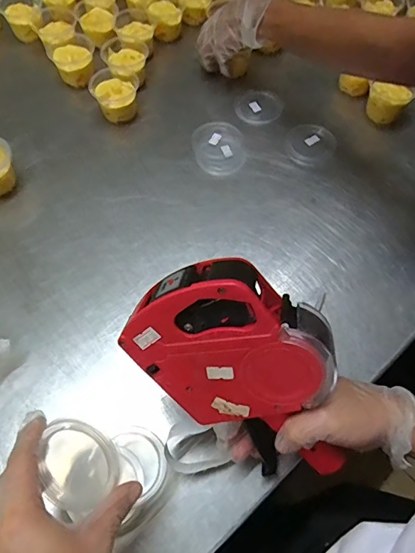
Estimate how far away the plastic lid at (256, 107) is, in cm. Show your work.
Edge pixels: (234, 107), (283, 107)
Physical size ≈ 7.6 cm
Size in pixels = 283 − 234 = 49 px
Focal length ≈ 430 px
Depth = focal length × physical size ÷ size in pixels = 430 × 7.6 ÷ 49 = 66.7 cm
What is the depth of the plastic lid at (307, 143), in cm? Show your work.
Edge pixels: (285, 145), (336, 145)
Physical size ≈ 7.3 cm
Size in pixels = 336 − 285 = 51 px
Depth = focal length × physical size ÷ size in pixels = 430 × 7.3 ÷ 51 = 61.5 cm
